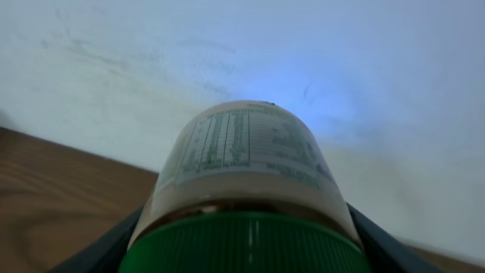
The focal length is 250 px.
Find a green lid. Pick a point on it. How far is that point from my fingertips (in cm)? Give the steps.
Where the fingertips would meet: at (239, 225), depth ~ 9.5 cm
Green lid: at (224, 242), depth ~ 5.1 cm
Forward = object depth - fingertip depth = 5.1 - 9.5 = -4.4 cm
Right of the fingertips ~ -0.3 cm
Down from the fingertips ~ -1.3 cm
Distance = sqrt(forward**2 + right**2 + down**2) = sqrt((-4.4)**2 + (-0.3)**2 + (-1.3)**2) = 4.6 cm
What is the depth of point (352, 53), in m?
0.18
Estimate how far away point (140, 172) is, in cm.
30.9
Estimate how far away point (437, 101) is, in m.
0.19
